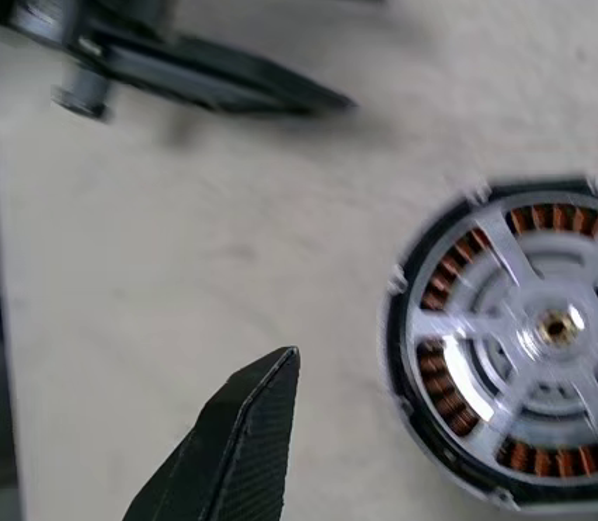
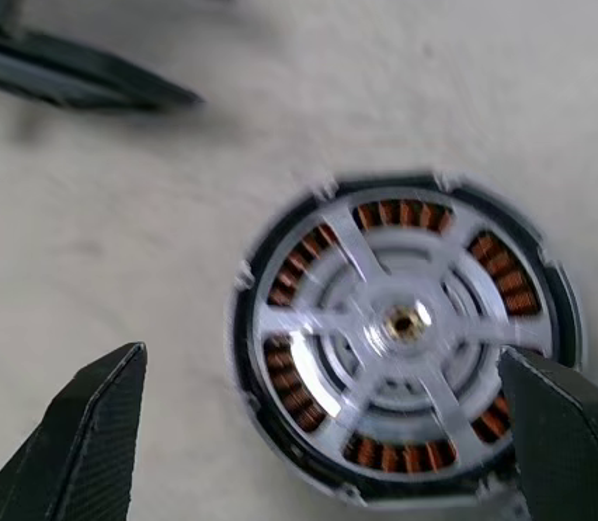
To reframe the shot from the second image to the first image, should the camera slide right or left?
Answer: left
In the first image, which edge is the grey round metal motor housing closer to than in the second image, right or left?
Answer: right
